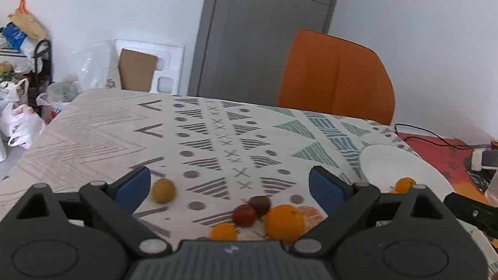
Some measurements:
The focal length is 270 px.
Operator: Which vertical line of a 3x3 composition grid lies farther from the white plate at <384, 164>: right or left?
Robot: Left
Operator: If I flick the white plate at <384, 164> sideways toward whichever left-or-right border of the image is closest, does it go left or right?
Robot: Right
